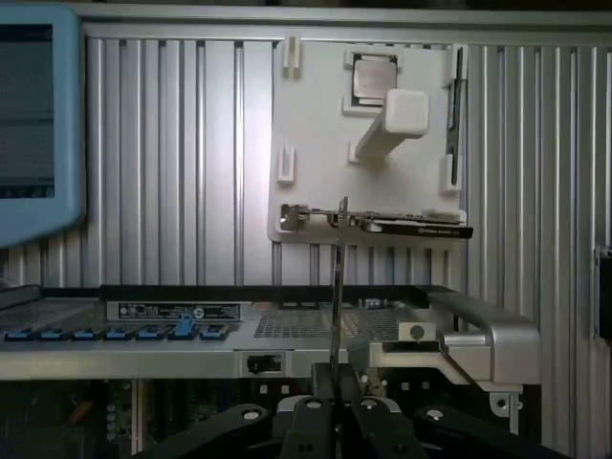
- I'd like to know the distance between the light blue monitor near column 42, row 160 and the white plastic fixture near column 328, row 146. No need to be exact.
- Approximately 28 cm
